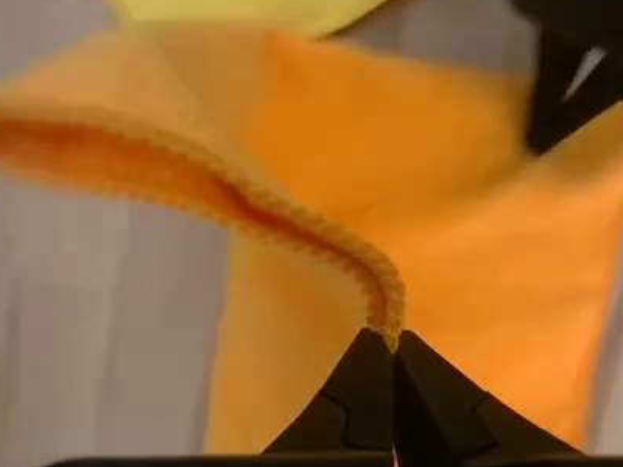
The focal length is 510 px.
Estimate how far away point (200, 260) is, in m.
0.227
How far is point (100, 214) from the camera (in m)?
0.223
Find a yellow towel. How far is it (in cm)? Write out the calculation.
Pixel: (301, 5)
Edges: (117, 7), (373, 7)
Apparent span = 373 − 117 = 256 px
True span ≈ 10.6 cm
Distance = focal length × true span / apparent span = 510 × 10.6 / 256 = 21.1 cm
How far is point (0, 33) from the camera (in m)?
0.211
